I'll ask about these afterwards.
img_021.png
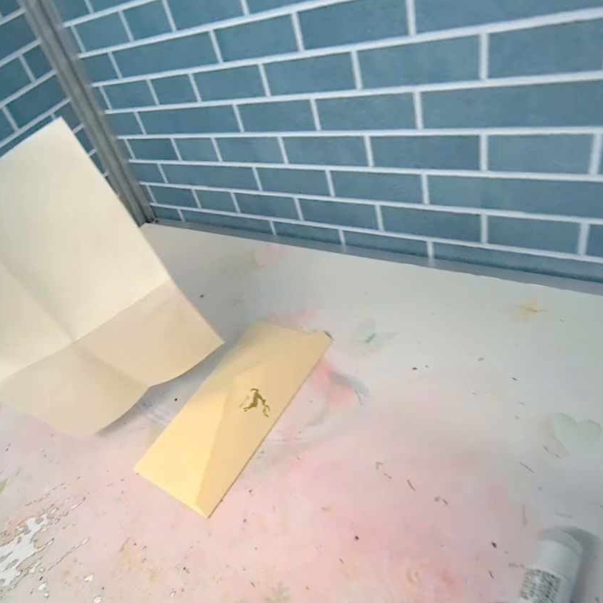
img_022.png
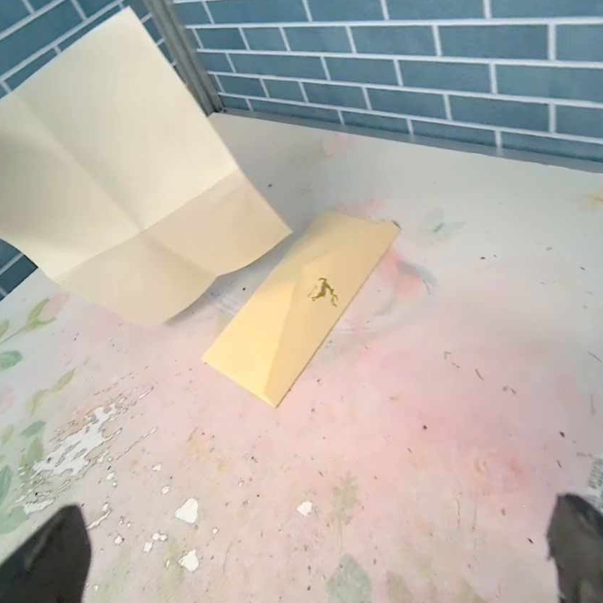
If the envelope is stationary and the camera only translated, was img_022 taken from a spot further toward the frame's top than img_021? no
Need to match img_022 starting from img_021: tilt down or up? down
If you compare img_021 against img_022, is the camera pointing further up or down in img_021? up
